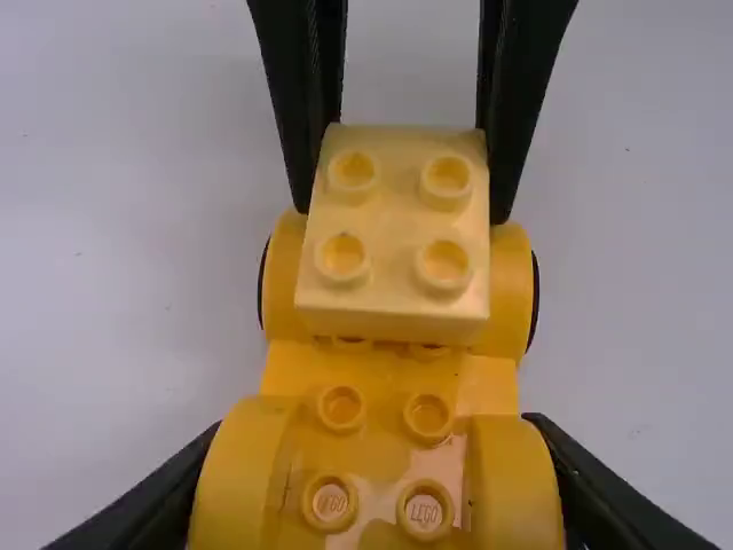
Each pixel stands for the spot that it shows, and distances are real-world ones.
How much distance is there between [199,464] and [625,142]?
6.50 inches

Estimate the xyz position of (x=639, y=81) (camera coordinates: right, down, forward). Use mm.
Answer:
(105, -79, 177)

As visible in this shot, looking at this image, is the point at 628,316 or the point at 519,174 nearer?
the point at 519,174

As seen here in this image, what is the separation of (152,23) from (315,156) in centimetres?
17.0

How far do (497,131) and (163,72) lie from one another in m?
0.157

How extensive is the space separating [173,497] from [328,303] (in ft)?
0.119

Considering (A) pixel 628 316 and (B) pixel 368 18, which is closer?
(A) pixel 628 316

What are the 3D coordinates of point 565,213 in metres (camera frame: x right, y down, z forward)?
(0.059, -0.021, 0.139)

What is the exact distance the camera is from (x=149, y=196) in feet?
0.468

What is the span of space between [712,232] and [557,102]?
0.072 m

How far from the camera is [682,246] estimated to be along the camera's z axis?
13.3 cm

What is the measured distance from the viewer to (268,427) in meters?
0.073

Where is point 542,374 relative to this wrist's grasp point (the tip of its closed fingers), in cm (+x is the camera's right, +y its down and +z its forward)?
(4.1, -1.1, 1.6)

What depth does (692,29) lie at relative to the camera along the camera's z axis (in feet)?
0.651

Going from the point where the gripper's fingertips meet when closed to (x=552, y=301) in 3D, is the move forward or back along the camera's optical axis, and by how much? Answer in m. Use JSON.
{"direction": "forward", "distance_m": 0.028}

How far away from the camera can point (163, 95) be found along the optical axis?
171mm

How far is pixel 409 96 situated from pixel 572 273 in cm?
9.2

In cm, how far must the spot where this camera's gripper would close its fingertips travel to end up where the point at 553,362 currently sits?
5.0

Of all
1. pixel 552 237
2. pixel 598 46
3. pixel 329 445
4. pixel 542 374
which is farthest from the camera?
pixel 598 46

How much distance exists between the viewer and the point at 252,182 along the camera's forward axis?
0.480 ft

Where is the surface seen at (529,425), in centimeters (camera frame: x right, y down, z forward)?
(2.8, 2.6, 8.0)

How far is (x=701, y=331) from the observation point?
0.386ft

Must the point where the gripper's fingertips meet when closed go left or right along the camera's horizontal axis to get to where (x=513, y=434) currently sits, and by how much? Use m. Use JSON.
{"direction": "right", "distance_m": 0.023}

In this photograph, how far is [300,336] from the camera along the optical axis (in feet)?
0.297

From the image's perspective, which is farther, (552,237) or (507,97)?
(552,237)

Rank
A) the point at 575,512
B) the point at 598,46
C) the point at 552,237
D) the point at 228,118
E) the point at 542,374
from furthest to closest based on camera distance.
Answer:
the point at 598,46 → the point at 228,118 → the point at 552,237 → the point at 542,374 → the point at 575,512

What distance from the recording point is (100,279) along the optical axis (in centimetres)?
12.6
